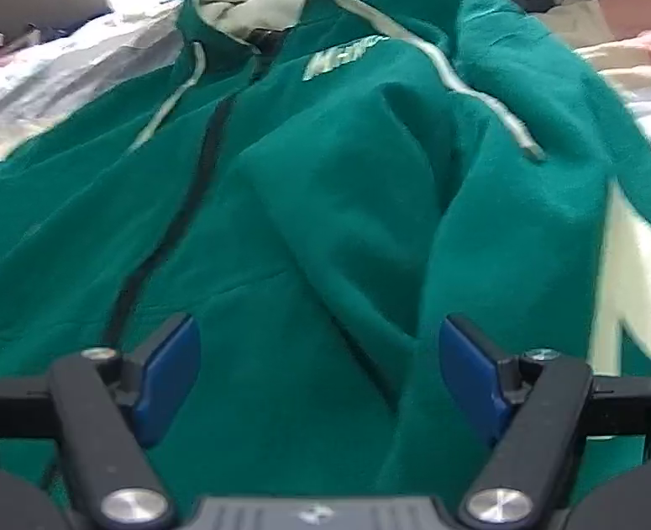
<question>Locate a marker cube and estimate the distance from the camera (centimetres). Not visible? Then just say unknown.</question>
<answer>unknown</answer>
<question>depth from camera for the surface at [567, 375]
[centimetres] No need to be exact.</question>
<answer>Around 9 centimeters.</answer>
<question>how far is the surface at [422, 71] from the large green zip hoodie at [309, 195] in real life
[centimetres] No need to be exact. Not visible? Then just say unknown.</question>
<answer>Estimated: 13 centimeters.</answer>
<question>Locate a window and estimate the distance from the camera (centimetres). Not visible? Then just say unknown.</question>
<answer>unknown</answer>
